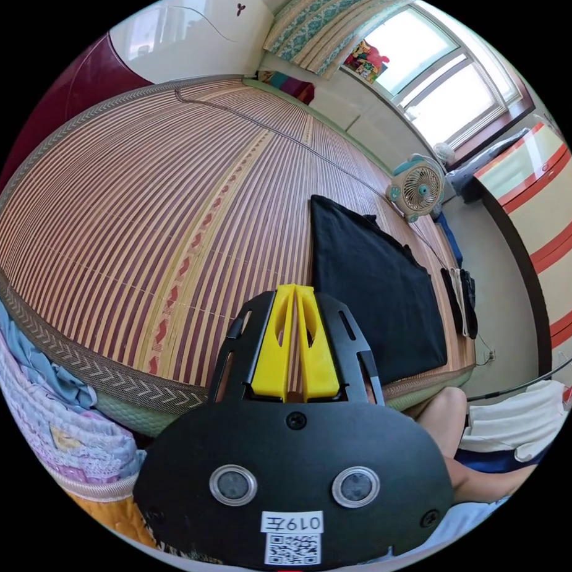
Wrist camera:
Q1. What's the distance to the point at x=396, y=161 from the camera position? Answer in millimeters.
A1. about 1509 millimeters

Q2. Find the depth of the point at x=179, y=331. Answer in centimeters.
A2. about 19.4 centimeters

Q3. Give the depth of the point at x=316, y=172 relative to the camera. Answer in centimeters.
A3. about 53.5 centimeters

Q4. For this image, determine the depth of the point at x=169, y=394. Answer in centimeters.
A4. about 15.8 centimeters

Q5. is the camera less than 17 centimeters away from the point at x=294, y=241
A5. no

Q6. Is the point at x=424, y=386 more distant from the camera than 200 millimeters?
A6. yes

